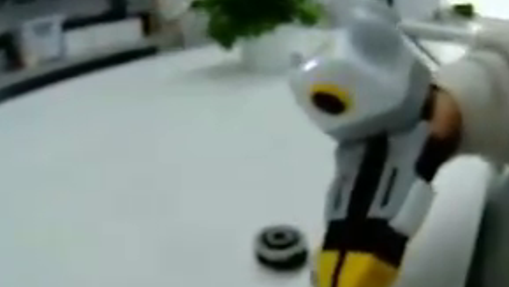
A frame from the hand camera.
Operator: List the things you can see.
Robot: A white table, a small round dark object with rings, a grey, black and yellow device, and a green leafy plant.
Operator: Width of the object at <282, 247> please. No need to be exact.
Robot: 0.04 m.
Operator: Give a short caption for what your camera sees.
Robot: Gripper above a white tabletop
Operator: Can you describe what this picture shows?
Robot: A blurry view of a white tabletop with a small round black-and-grey object on it, a grey, black and yellow device at the right, and a green plant in the background.
